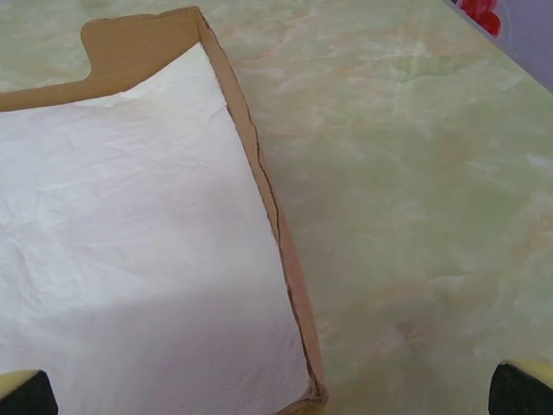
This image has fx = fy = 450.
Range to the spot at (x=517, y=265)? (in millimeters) 188 mm.
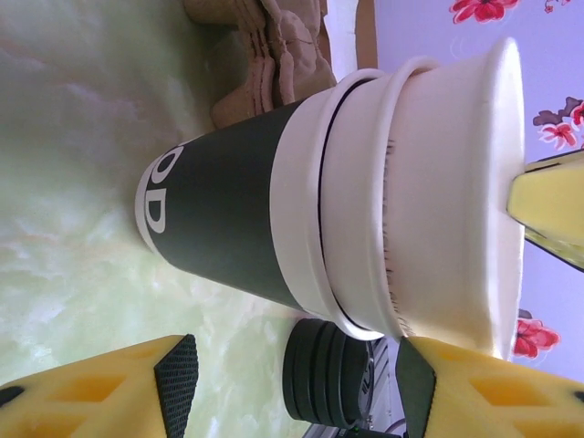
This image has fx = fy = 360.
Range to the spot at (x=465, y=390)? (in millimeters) 63 mm.
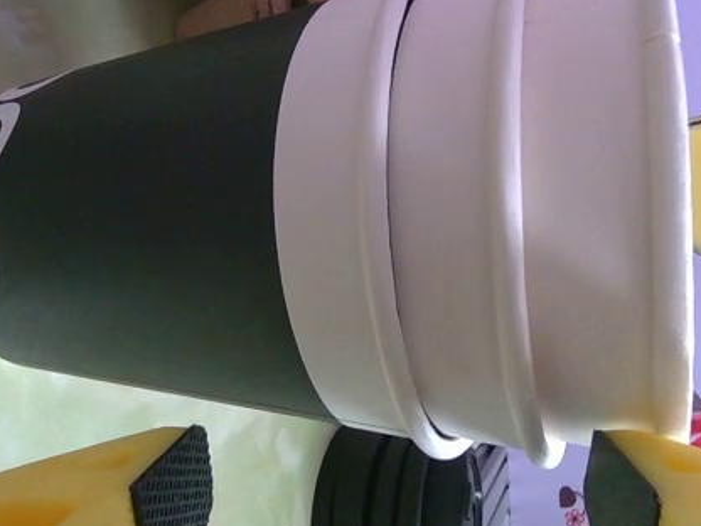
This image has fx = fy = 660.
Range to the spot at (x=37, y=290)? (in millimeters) 119 mm.
